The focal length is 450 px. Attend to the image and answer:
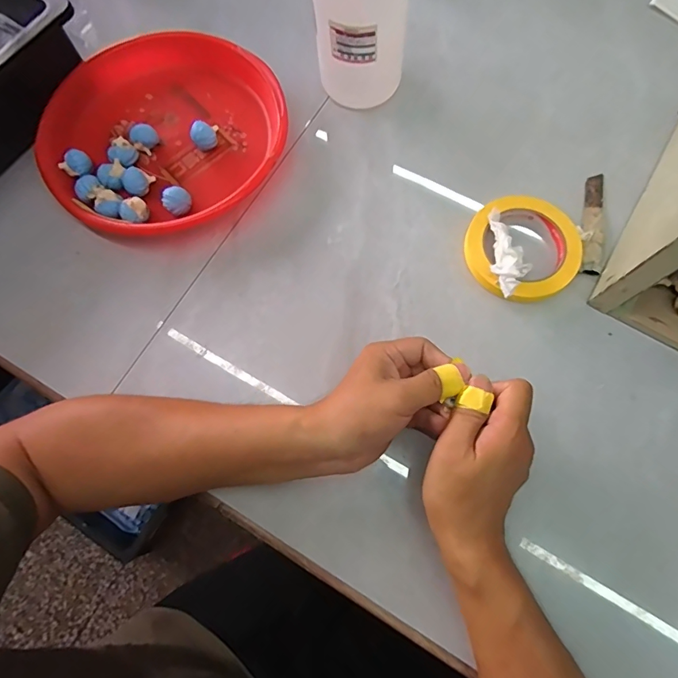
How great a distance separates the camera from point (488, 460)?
1.020ft

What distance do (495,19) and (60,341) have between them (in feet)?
2.015

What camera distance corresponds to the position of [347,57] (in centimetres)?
43.2

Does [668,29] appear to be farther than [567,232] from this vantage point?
Yes

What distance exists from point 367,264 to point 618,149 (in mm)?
297

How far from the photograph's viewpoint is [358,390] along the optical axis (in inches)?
13.06

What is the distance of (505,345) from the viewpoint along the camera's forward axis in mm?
423

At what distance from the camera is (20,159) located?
497 mm

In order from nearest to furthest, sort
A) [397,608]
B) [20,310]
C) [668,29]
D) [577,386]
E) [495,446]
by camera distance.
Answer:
[495,446] → [397,608] → [577,386] → [20,310] → [668,29]

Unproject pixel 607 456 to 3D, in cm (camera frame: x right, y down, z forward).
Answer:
(23.5, 10.2, 38.9)

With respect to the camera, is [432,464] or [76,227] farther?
[76,227]

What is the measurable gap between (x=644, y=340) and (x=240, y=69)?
0.504 metres

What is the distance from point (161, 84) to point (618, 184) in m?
0.517

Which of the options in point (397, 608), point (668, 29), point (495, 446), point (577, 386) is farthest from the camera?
point (668, 29)

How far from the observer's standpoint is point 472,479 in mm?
309

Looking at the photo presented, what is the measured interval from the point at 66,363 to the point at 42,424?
0.108 meters

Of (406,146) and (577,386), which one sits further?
(406,146)

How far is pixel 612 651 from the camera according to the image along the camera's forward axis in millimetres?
346

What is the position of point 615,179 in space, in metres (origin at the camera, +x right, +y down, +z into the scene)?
(0.289, -0.168, 0.457)

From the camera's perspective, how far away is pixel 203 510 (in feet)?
3.567

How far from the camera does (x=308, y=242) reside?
1.506ft

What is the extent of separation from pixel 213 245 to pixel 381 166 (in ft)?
0.662

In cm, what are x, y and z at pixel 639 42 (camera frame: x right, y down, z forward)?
(34.7, -34.3, 49.9)
